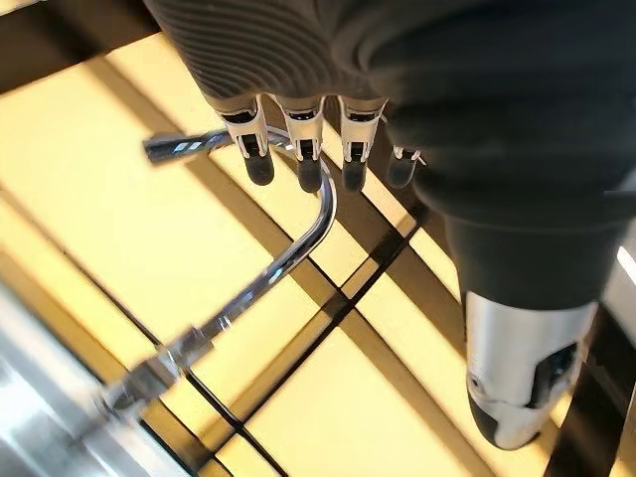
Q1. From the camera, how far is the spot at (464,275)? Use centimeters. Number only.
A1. 7.9

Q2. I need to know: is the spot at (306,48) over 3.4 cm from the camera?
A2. yes

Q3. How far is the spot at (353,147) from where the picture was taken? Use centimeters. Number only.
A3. 17.4

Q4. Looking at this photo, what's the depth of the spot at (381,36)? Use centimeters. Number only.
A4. 5.3

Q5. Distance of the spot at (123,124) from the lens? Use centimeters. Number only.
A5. 56.5

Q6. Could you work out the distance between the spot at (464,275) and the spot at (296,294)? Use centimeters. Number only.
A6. 52.9

